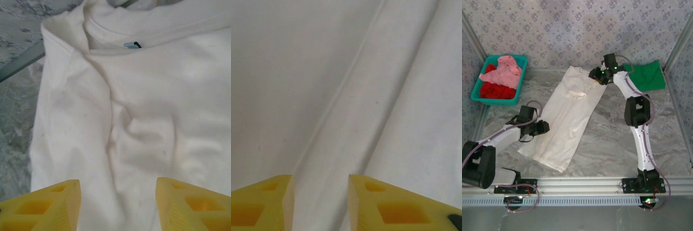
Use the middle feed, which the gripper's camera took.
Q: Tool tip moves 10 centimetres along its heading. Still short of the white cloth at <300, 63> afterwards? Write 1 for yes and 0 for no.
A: 0
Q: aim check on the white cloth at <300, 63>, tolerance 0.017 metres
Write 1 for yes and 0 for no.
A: 0
